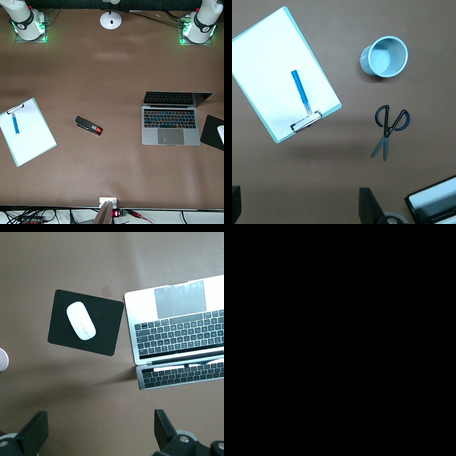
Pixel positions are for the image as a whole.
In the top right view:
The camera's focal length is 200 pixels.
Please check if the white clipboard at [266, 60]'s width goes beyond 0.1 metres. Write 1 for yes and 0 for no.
1
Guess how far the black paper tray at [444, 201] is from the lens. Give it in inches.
Around 23.2 inches.
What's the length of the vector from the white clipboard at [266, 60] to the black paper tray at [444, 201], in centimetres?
I'd say 65.4 centimetres.
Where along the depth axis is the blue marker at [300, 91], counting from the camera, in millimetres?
548 millimetres.
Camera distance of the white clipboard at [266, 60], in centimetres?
55.0 centimetres or so.
